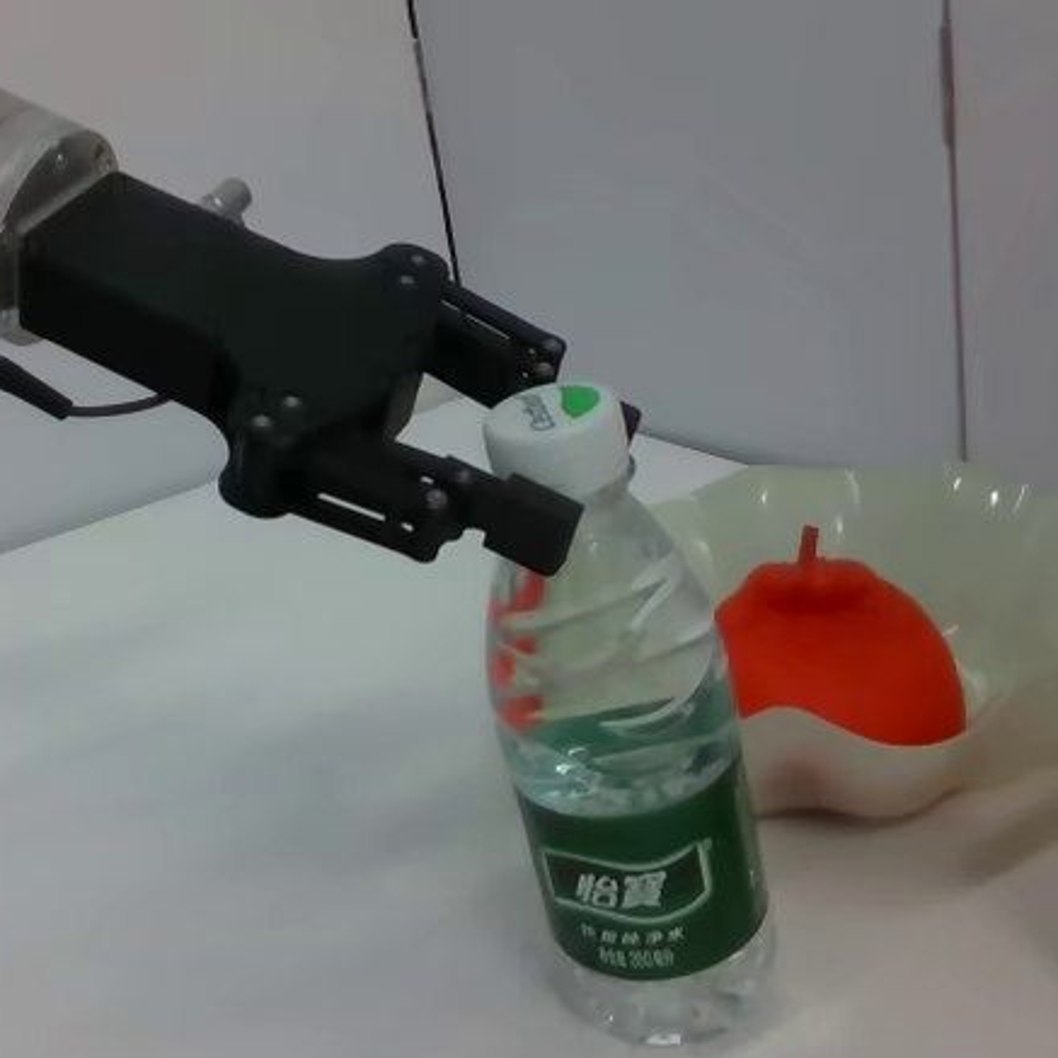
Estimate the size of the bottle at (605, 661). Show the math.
True span ≈ 18.1 cm
Opposite edges: (552, 385), (678, 1041)
Span in pixels = √((678 - 552)² + (1041 - 385)²) = 668 px
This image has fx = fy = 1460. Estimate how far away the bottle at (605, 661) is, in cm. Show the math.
Depth = focal length × true span / span in pixels = 1460 × 18.1 / 668 = 39.6 cm
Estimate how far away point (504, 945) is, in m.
0.450
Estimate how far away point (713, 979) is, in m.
0.394
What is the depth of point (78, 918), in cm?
51.0
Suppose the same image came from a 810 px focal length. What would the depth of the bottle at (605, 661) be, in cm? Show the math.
Depth = focal length × true span / span in pixels = 810 × 18.1 / 668 = 21.9 cm
